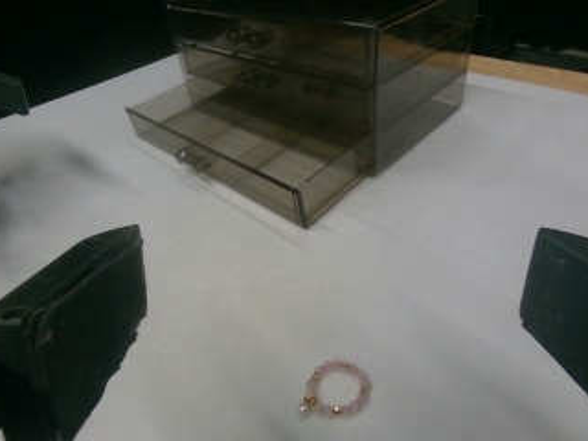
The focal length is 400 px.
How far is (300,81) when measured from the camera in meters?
0.291

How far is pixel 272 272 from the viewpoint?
237 mm

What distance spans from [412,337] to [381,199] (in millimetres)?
108

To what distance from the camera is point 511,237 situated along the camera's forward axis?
0.234m

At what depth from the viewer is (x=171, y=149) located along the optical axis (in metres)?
0.346

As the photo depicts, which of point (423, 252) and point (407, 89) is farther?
point (407, 89)

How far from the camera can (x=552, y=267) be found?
0.077 meters

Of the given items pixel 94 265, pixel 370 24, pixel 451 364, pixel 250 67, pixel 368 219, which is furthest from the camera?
pixel 250 67

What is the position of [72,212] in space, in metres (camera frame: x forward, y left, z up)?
(0.308, 0.172, 0.006)

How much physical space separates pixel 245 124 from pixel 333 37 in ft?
0.464

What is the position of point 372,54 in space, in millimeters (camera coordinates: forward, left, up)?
(237, -46, 99)

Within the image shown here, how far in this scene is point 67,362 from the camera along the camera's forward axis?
61mm

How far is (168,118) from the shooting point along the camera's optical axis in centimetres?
40.4

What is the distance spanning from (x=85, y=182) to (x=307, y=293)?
230mm

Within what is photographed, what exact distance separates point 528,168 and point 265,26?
213mm

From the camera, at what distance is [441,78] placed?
0.999 feet

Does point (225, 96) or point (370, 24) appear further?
point (225, 96)

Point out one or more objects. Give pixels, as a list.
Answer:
- ring (337, 388)
